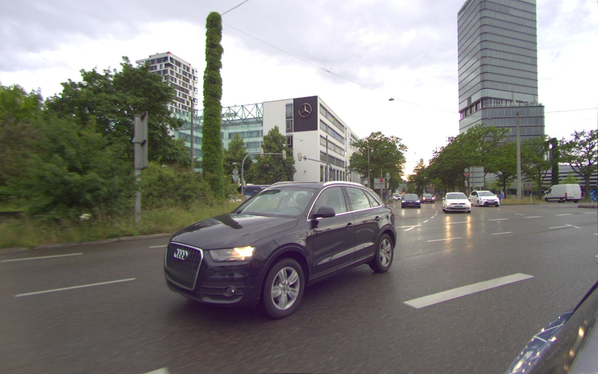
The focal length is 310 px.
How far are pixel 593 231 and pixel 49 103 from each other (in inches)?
1388

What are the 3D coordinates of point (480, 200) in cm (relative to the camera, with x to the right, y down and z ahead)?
(1859, 164, 3107)

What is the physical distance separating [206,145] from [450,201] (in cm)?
1698

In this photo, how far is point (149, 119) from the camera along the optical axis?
2581 cm

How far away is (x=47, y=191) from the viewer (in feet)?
31.3

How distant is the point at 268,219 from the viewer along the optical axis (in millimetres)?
4046

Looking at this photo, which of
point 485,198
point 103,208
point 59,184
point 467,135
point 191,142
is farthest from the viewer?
point 467,135

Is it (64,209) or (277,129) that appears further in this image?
(277,129)

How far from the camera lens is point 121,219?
10529 mm

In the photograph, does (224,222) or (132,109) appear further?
(132,109)

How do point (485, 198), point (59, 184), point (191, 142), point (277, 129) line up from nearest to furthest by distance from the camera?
point (59, 184) < point (485, 198) < point (191, 142) < point (277, 129)

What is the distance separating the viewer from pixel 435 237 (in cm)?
930

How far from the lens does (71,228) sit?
9.20 meters

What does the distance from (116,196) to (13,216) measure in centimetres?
348

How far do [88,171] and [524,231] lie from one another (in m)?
14.6

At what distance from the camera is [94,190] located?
33.1 ft

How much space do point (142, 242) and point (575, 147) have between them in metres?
76.7

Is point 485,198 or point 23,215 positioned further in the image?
point 485,198

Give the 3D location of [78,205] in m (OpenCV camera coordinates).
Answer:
(-6.89, 0.68, 9.81)

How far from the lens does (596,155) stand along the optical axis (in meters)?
50.3

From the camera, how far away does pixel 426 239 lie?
910 cm

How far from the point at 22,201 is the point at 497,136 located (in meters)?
60.6

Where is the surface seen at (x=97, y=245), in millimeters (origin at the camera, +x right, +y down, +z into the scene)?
(-5641, 1709, 8817)
